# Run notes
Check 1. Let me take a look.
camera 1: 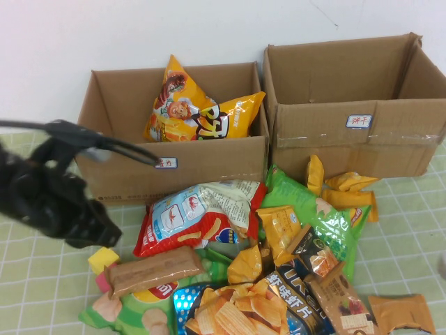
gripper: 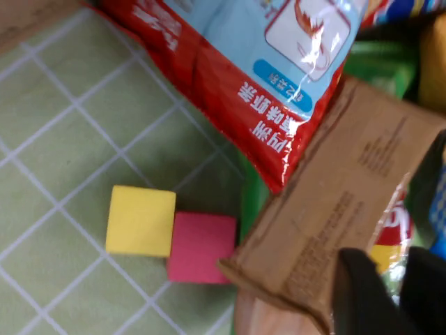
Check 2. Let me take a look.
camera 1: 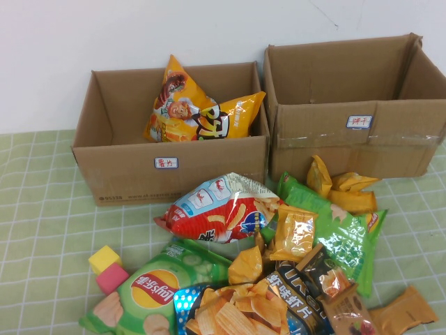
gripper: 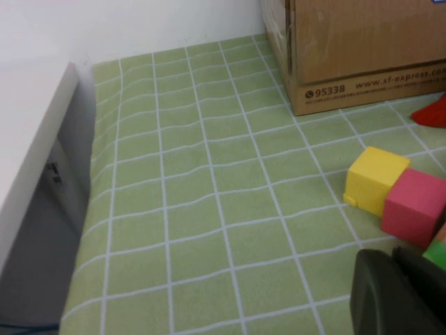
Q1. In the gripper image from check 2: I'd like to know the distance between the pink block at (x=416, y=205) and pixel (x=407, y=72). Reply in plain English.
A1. 18.5 centimetres

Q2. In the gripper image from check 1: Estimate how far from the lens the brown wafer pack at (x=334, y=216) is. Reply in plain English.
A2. I'd estimate 20.2 centimetres.

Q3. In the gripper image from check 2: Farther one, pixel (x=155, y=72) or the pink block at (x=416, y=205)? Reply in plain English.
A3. Pixel (x=155, y=72) is further away.

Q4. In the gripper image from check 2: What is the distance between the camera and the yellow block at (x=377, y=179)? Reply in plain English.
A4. Looks like 32.0 centimetres.

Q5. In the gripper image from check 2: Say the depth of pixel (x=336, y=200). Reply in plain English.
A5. The camera is 35.7 centimetres from pixel (x=336, y=200).

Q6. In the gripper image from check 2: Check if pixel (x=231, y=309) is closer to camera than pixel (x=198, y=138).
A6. yes

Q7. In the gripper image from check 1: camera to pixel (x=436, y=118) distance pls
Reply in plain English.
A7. The depth is 21.5 centimetres.

